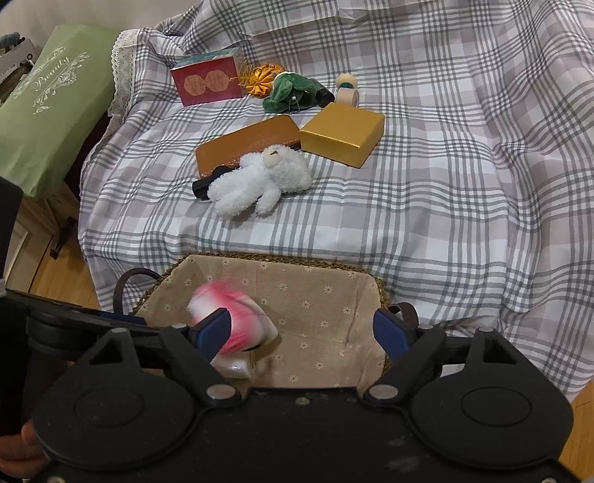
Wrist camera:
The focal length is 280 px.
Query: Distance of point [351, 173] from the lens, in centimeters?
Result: 32.1 cm
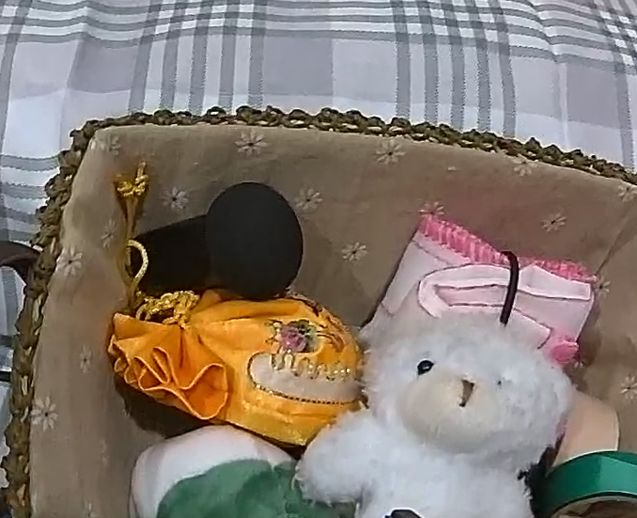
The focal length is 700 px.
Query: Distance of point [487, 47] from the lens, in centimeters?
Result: 26.4 cm
